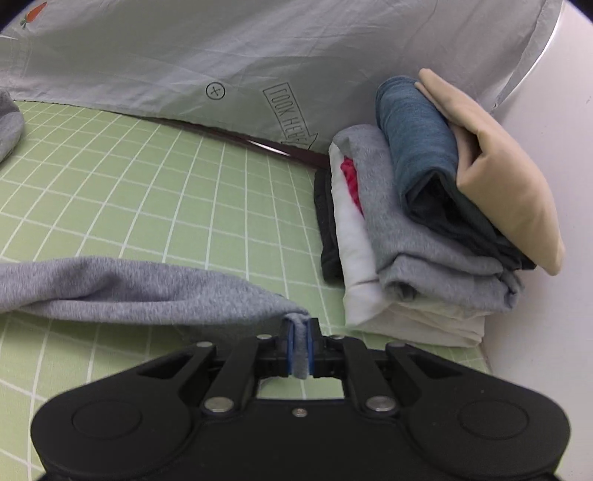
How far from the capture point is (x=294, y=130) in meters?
0.412

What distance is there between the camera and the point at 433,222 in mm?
221

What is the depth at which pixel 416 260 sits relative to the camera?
7.71 inches

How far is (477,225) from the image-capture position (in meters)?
0.209

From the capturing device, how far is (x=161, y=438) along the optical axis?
0.040 meters

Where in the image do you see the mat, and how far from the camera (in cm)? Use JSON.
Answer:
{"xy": [156, 185], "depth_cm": 27.1}

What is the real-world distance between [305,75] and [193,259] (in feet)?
0.989

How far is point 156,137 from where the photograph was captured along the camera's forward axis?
337mm

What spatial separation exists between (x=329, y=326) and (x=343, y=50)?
0.363 meters

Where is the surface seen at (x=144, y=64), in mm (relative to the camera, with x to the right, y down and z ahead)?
(-249, -303, 302)

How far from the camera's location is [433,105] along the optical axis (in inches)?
9.62

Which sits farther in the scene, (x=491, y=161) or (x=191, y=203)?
(x=191, y=203)

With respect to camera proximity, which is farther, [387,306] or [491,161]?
[387,306]

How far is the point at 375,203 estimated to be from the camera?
23.4 centimetres

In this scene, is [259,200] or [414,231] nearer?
[414,231]

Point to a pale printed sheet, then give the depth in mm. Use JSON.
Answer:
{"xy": [222, 56], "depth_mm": 310}

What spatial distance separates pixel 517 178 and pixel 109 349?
0.312 metres

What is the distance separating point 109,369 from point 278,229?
0.766 ft

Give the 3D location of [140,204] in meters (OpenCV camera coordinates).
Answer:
(-0.164, -0.053, 0.241)
